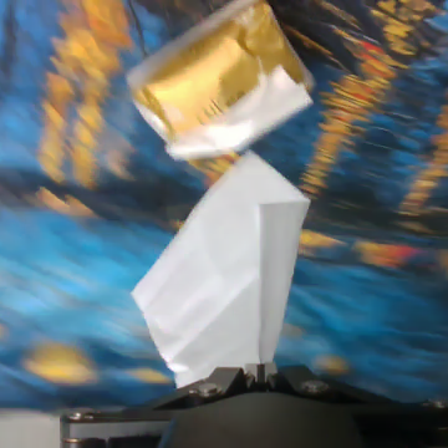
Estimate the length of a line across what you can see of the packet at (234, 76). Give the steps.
Physical span: about 13.4 cm
Edge pixels: (156, 129), (287, 41)
Apparent span = sqrt((287 - 156)^2 + (129 - 41)^2) = 158 px
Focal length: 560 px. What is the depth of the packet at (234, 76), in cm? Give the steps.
Depth = focal length * physical span / apparent span = 560 * 13.4 / 158 = 47.5 cm
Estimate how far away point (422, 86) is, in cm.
57.7
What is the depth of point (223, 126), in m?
0.461
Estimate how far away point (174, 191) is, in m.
0.586
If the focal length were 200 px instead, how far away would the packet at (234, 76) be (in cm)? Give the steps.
Depth = focal length * physical span / apparent span = 200 * 13.4 / 158 = 17.0 cm
